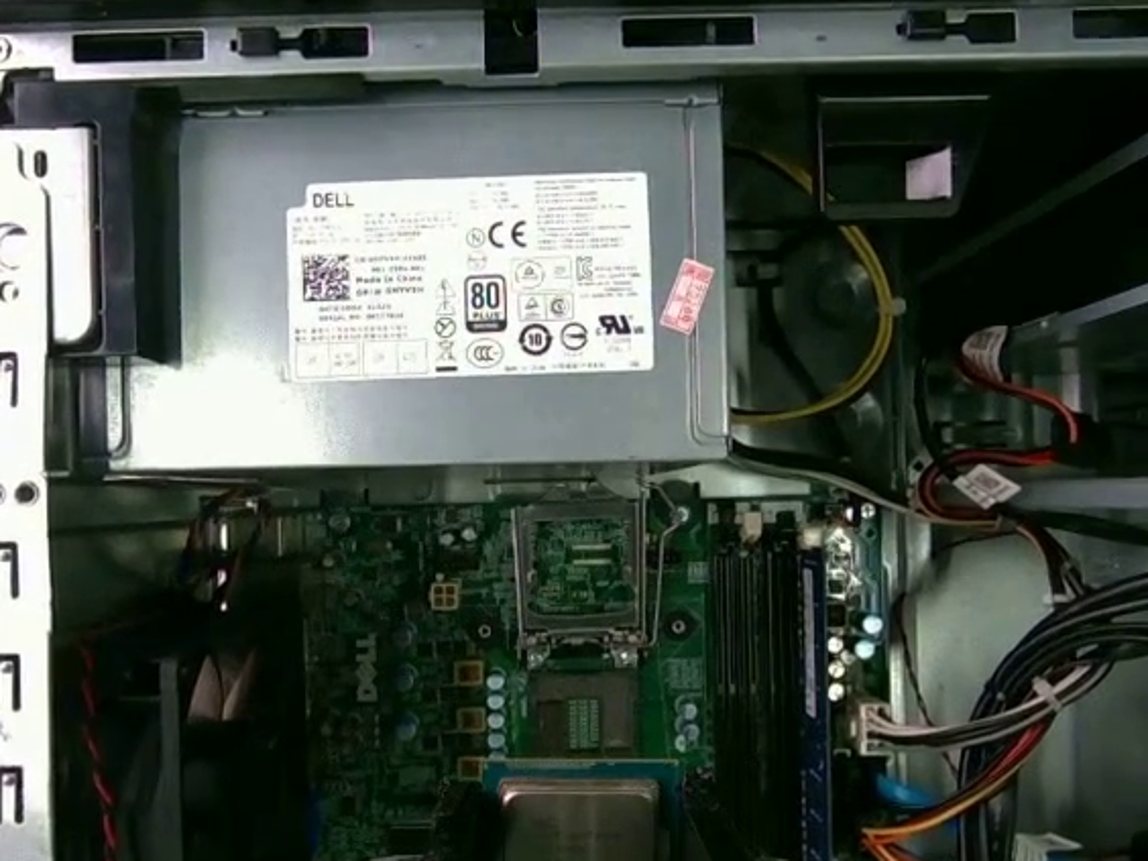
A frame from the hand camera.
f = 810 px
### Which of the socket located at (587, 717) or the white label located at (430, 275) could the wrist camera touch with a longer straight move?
the socket

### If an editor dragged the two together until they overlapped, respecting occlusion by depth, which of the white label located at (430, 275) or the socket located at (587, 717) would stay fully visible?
the white label

